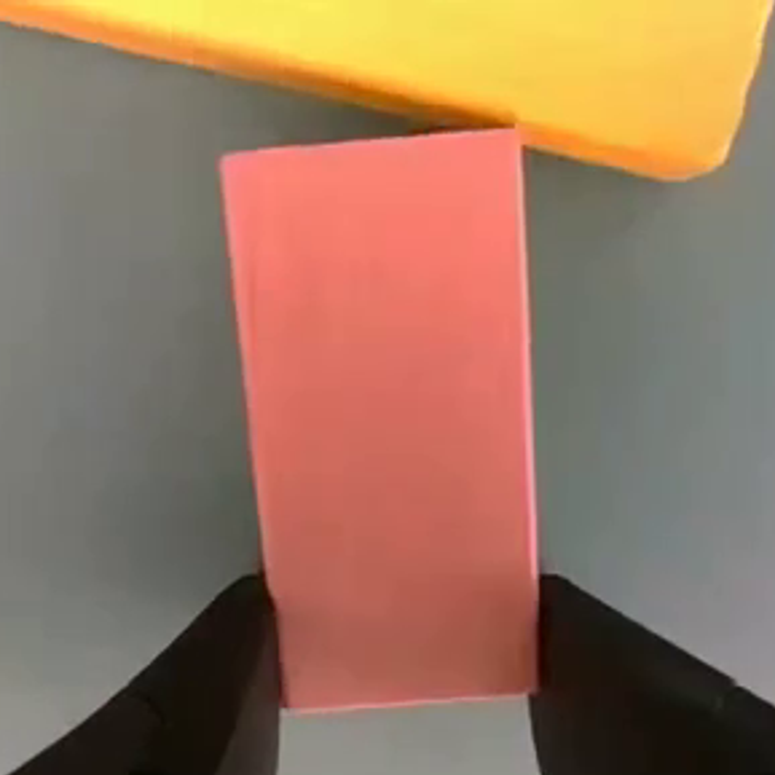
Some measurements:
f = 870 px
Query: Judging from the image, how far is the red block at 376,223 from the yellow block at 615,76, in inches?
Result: about 1 inch
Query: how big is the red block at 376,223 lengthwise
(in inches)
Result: about 2 inches
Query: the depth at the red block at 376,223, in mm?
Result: about 85 millimeters
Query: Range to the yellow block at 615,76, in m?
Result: about 0.08 meters
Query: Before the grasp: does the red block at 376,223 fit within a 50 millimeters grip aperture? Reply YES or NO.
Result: YES
